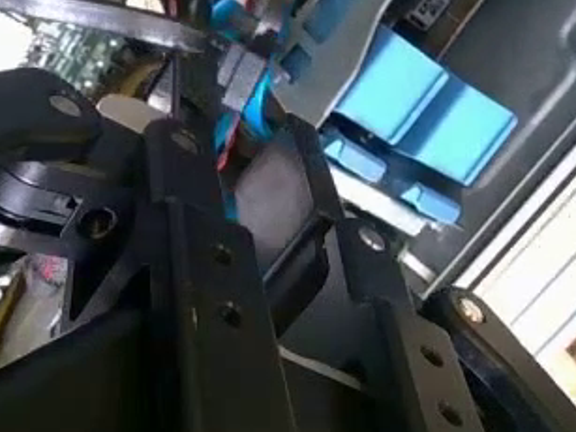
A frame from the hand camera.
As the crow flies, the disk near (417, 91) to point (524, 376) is 11.7 cm.
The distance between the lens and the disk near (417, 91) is 21.1 cm.
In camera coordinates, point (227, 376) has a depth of 7.5 cm.
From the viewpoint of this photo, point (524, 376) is 10.9 cm away.
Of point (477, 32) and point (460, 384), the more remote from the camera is point (477, 32).
